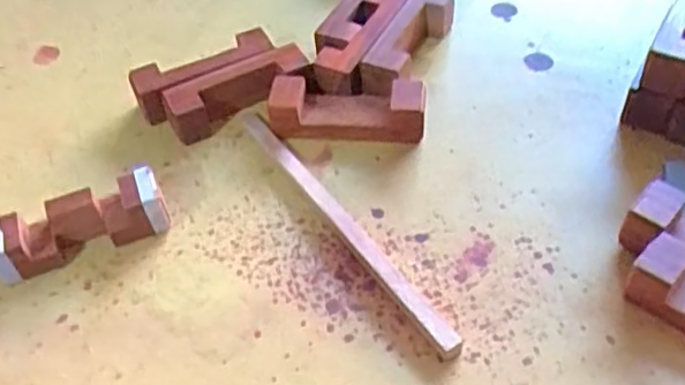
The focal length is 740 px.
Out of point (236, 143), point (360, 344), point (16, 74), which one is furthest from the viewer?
point (16, 74)

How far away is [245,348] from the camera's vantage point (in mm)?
304

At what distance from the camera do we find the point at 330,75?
1.255ft

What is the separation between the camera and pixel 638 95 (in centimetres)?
35.9

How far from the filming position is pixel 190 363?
0.30 m

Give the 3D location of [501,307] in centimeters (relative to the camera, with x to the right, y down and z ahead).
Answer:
(6.6, 4.8, 30.5)

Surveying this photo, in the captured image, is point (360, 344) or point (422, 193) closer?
point (360, 344)

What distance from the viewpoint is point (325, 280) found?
324 millimetres

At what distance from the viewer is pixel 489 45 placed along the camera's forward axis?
0.42m

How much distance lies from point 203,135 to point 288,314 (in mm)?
123

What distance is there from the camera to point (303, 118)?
1.232ft

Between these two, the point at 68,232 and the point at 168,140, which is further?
the point at 168,140

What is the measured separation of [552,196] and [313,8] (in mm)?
211

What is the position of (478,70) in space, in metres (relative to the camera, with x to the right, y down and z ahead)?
(0.075, -0.067, 0.413)

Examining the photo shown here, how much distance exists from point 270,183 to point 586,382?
0.17 metres

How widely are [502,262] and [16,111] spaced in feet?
0.92

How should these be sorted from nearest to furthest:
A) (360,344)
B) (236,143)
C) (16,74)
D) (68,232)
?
(360,344) < (68,232) < (236,143) < (16,74)

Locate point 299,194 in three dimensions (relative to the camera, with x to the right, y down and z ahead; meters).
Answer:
(-0.021, 0.001, 0.352)

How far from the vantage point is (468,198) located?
1.136ft

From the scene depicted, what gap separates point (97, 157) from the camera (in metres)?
0.38

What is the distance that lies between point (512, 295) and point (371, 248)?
0.06 m

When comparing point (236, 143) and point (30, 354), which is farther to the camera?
point (236, 143)

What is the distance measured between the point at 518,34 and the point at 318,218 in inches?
6.85
